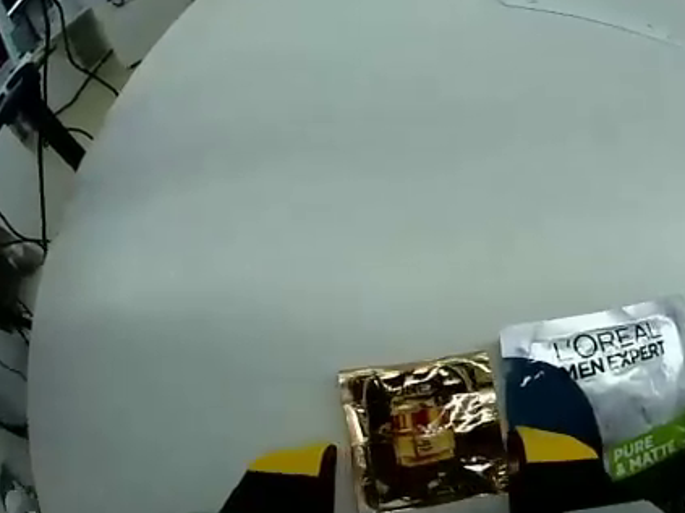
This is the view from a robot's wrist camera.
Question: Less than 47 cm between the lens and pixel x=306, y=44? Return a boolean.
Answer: True

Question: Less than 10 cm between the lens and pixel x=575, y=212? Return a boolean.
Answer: False

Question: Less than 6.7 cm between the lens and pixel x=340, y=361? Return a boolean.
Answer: False

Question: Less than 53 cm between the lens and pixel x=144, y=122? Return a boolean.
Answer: True

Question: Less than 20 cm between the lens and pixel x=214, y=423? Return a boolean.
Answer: True

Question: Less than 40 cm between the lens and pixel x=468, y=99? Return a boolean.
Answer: True

